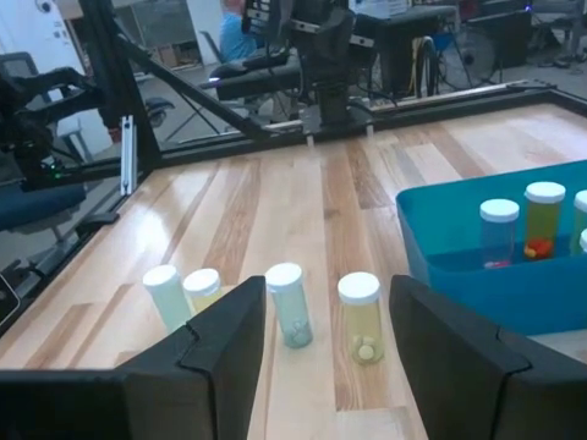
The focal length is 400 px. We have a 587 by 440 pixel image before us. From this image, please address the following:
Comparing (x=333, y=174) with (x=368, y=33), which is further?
(x=333, y=174)

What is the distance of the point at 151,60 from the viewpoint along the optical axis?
0.700 meters

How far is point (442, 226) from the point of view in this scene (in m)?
0.361

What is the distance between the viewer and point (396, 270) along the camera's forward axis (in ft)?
1.179

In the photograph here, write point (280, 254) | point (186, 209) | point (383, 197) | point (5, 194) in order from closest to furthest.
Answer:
1. point (280, 254)
2. point (383, 197)
3. point (186, 209)
4. point (5, 194)

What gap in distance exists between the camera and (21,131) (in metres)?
0.733

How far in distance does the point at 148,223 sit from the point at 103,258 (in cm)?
8.8

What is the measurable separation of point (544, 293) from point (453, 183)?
0.406 feet

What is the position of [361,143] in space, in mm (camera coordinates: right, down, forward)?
(117, -131, 691)

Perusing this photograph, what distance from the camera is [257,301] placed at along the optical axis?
89mm

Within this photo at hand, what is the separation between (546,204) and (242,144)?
0.548m

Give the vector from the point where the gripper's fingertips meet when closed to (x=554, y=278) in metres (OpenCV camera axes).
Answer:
(0.149, 0.016, 0.133)

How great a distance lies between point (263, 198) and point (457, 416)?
0.493 meters

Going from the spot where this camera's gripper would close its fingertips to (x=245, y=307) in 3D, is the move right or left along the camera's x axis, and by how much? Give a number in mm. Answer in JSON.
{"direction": "left", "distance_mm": 20}

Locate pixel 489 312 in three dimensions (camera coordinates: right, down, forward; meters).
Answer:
(0.126, 0.059, 0.255)

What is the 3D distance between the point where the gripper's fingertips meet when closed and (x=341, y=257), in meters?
0.286

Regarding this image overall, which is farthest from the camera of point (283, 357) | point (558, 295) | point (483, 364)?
point (283, 357)

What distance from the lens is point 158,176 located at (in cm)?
73.4

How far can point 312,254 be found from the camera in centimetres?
40.4

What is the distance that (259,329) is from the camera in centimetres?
9.4

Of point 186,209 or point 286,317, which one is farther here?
point 186,209

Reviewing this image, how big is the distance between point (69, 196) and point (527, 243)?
55.69 inches

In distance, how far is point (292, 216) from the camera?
48.8 cm

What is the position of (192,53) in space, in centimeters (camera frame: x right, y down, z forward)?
(-90.2, -149.1, 356.9)

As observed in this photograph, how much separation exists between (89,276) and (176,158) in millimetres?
368

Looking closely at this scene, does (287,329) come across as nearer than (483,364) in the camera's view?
No

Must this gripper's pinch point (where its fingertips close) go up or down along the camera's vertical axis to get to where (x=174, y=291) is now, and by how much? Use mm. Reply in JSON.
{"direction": "down", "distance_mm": 35}
